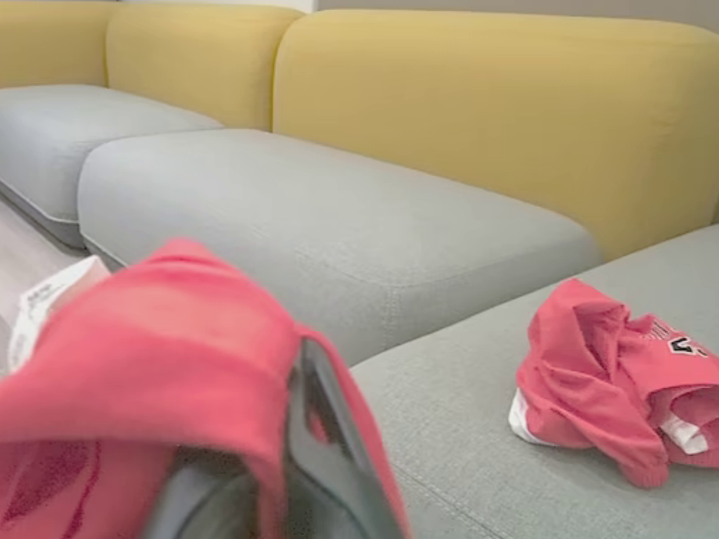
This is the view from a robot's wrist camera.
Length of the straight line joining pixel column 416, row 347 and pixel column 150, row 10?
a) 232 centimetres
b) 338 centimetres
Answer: a
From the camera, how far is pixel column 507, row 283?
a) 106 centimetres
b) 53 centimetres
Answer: a
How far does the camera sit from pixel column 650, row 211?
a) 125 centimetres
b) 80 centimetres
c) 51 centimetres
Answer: a
